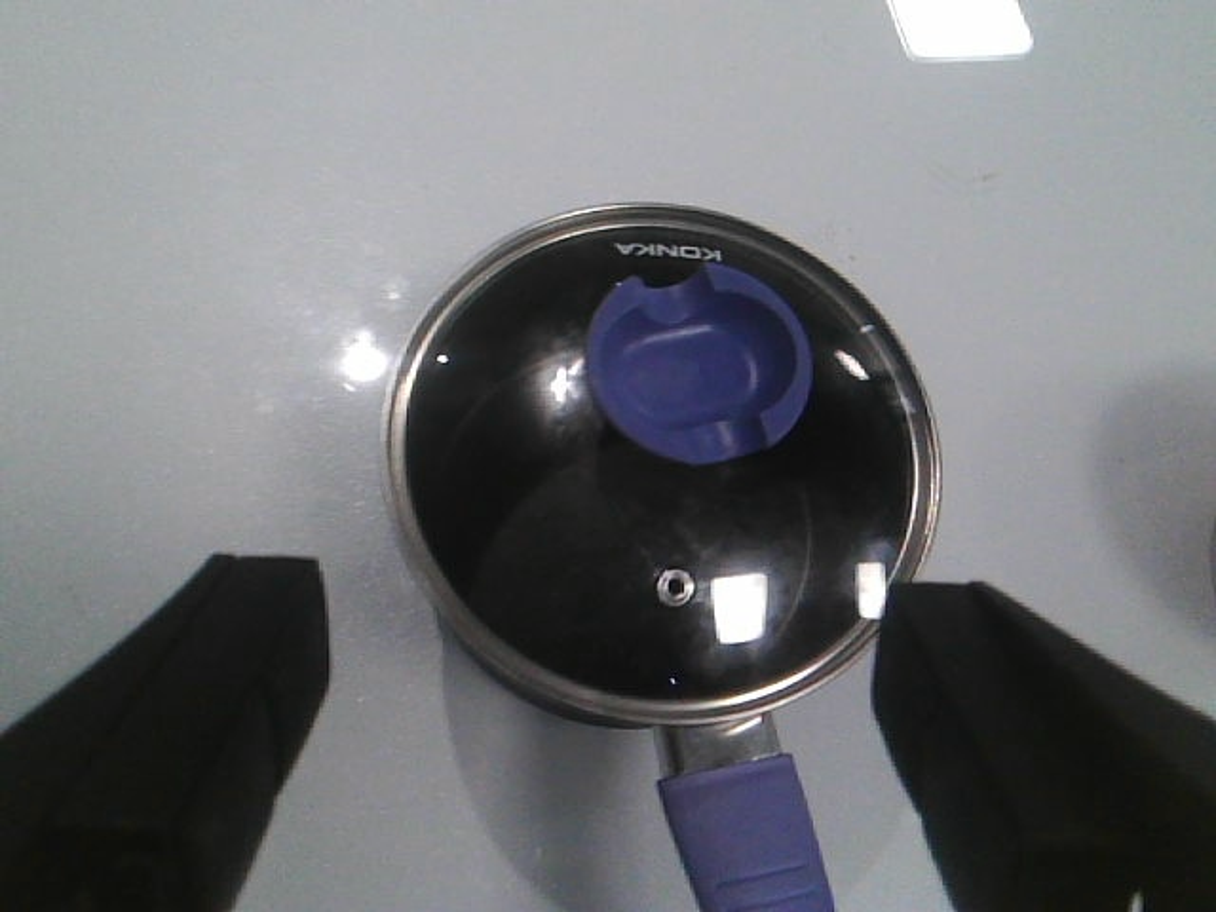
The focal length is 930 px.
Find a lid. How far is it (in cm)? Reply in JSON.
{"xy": [643, 365], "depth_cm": 25.4}
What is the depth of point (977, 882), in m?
0.081
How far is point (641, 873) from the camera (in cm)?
32.2
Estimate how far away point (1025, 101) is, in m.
0.502
